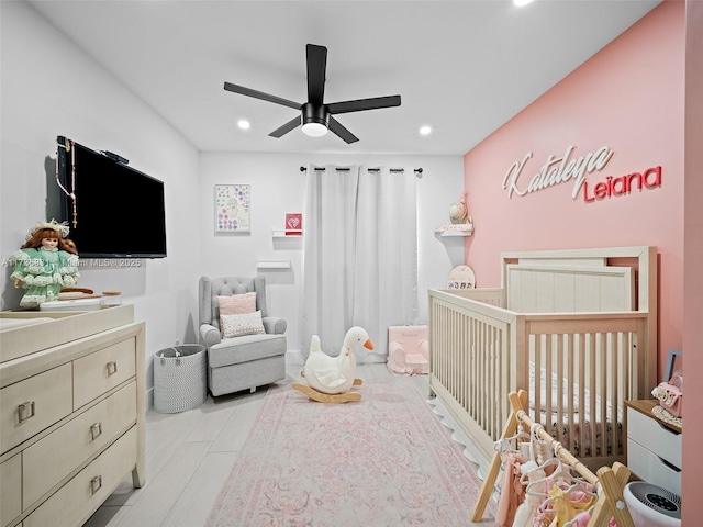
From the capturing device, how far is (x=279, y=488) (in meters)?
1.78

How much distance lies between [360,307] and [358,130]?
189 centimetres

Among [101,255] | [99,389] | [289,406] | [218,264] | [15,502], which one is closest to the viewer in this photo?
[15,502]

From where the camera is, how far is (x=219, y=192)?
388 cm

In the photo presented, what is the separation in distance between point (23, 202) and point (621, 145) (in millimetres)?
3042

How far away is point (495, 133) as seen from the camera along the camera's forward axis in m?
3.34

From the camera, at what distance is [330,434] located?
2318 mm

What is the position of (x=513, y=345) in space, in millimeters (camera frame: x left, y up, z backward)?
(-771, -389, -1665)

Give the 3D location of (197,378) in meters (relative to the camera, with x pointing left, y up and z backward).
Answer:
(1.21, -0.90, -2.75)

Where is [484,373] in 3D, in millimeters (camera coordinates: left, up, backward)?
(-749, -620, -1965)

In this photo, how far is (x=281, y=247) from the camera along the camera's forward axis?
157 inches

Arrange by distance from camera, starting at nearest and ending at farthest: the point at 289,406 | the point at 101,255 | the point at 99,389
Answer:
the point at 99,389
the point at 101,255
the point at 289,406

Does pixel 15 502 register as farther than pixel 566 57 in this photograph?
No

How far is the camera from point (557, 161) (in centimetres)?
245

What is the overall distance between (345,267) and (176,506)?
2.70 meters

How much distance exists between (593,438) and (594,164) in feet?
5.01

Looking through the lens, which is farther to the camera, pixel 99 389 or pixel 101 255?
pixel 101 255

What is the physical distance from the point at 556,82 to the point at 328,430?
112 inches

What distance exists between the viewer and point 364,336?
2.90 metres

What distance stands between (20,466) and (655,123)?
113 inches

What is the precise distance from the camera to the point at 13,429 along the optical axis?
1.03 m

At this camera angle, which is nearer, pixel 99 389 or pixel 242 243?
pixel 99 389

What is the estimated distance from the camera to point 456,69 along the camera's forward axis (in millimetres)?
2227
